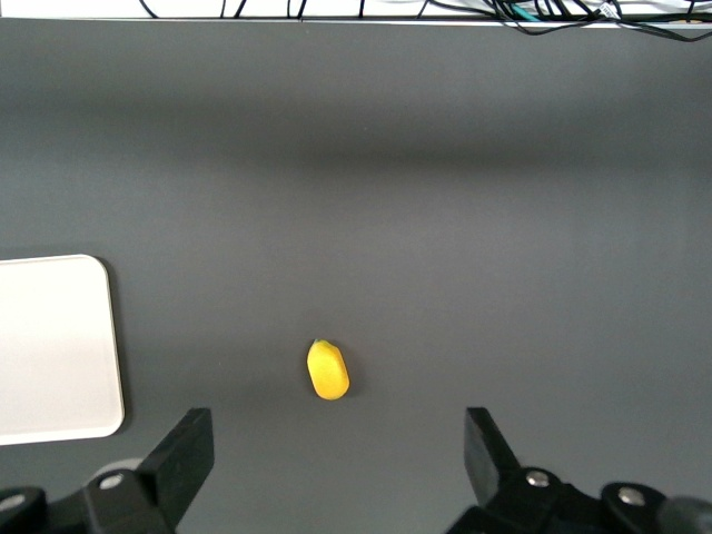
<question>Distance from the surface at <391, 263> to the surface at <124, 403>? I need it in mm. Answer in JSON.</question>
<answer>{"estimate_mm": 424}</answer>
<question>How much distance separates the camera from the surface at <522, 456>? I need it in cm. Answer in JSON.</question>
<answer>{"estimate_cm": 67.4}</answer>
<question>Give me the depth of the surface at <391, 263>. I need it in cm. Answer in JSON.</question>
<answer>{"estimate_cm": 60.2}</answer>
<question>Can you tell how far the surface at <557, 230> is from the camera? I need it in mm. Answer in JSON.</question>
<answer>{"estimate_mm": 596}</answer>
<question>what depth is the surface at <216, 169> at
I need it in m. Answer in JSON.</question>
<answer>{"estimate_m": 0.591}</answer>
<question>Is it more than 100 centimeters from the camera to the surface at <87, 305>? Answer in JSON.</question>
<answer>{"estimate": false}</answer>
